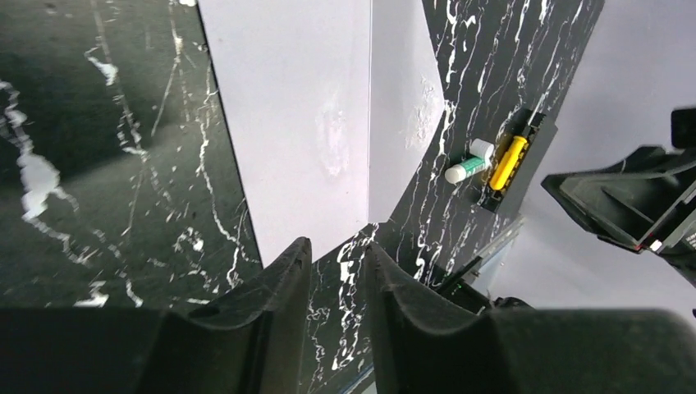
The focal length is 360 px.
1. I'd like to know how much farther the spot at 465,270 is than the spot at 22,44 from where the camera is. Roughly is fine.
About 21 inches
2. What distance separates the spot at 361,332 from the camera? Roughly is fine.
About 17 inches
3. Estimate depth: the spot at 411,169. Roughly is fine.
About 14 inches
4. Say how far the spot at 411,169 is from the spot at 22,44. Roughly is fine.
About 11 inches
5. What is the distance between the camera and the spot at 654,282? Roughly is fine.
About 26 inches
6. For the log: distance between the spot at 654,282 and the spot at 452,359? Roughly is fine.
About 33 inches
